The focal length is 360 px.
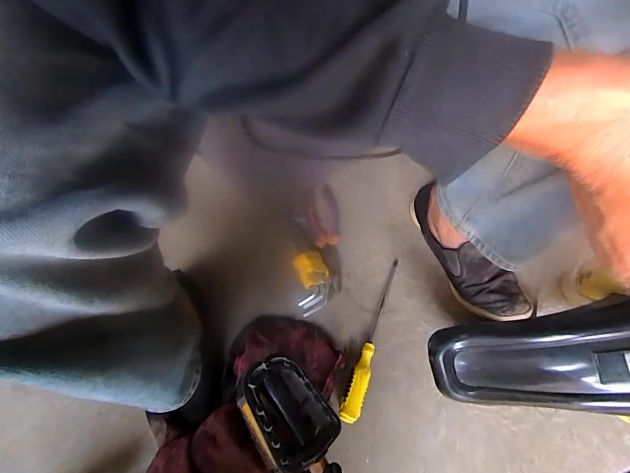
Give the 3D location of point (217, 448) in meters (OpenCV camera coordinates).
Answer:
(-0.114, 0.247, 0.415)

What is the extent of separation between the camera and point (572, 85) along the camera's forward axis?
0.132 metres

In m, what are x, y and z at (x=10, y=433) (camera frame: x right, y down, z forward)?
(-0.408, 0.263, 0.477)

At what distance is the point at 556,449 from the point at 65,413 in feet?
2.171

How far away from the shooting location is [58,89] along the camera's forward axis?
14.2 cm

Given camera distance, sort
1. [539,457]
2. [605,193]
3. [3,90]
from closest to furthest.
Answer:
[3,90], [605,193], [539,457]

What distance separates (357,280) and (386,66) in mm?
465

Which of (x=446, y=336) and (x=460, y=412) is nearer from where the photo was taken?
(x=446, y=336)

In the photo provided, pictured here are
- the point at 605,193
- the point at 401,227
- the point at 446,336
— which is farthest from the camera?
the point at 401,227

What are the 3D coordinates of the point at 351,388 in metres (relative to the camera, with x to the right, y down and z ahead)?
(0.050, 0.206, 0.482)

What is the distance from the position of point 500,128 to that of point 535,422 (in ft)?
1.667

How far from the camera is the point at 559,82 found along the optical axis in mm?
133

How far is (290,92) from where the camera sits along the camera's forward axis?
16.9 cm

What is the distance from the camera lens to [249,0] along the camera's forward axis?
147mm

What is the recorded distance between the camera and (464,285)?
537 millimetres

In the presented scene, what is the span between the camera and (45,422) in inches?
19.01

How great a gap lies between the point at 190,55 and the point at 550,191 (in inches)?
13.73

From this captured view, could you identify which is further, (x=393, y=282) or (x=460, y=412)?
(x=393, y=282)

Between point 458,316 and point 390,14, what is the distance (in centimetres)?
50.3

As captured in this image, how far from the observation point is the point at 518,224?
40.9 centimetres

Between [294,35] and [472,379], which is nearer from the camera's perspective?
[294,35]

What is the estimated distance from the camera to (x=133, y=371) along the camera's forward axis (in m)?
0.258

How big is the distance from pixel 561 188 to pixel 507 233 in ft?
0.347
